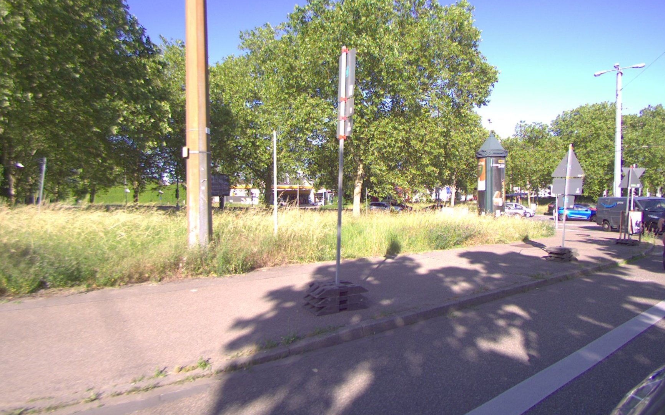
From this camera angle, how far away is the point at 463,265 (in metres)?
8.61

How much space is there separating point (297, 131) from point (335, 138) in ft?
18.9

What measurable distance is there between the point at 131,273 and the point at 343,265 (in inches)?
158

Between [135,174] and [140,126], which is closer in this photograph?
[140,126]

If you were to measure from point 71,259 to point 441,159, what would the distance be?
92.6 feet

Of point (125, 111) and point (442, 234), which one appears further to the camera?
point (125, 111)

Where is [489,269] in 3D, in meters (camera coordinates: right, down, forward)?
(3.35, 1.28, 8.15)

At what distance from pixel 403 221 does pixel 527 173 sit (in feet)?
207

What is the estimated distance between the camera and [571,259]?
32.6ft

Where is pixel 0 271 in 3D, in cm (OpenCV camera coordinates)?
(-472, 88, 545)

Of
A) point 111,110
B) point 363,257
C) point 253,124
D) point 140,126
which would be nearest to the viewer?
point 363,257

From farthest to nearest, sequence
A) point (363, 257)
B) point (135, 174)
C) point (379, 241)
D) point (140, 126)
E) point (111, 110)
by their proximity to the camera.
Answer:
point (135, 174)
point (140, 126)
point (111, 110)
point (379, 241)
point (363, 257)

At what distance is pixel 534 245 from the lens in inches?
500

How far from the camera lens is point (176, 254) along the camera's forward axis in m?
6.62

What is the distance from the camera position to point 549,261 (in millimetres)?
9404

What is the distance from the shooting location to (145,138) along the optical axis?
664 inches

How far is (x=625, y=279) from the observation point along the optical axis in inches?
313

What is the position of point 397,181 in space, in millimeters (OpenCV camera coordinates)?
(4512, -1763, 26388)

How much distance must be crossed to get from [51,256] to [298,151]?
78.6ft

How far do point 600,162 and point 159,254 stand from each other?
8245 cm

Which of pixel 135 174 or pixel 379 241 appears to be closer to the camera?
pixel 379 241

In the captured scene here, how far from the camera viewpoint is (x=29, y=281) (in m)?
5.62

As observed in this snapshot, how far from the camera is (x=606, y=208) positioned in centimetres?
2520
